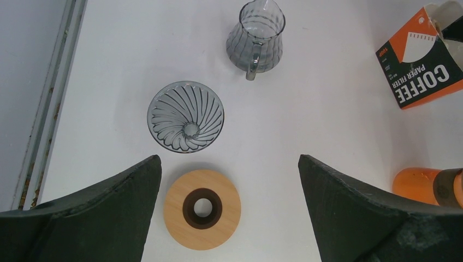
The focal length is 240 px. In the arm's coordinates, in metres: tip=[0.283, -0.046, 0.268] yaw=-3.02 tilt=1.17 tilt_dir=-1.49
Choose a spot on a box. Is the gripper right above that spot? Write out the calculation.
Box: at (420, 55)
Where the gripper would land: (219, 184)
Gap right in the image ≈ 0.336 m
Gap up in the image ≈ 0.207 m
Image right, in the arm's axes = (cos(yaw), sin(yaw)) = (cos(-3.02), sin(-3.02)) = (-0.993, -0.121)
Image up, in the arm's axes = (-sin(yaw), cos(yaw)) = (0.121, -0.993)
Move = gap right × image right + gap up × image up = 0.336 × (-0.993, -0.121) + 0.207 × (0.121, -0.993) = (-0.309, -0.246) m
Target = tip + move = (0.283, -0.046) + (-0.309, -0.246) = (-0.026, -0.292) m
Distance to move = √((-0.309)² + (-0.246)²) = 0.395 m
Lined up (within 0.02 m)? 0.395 ≥ 0.02, so no
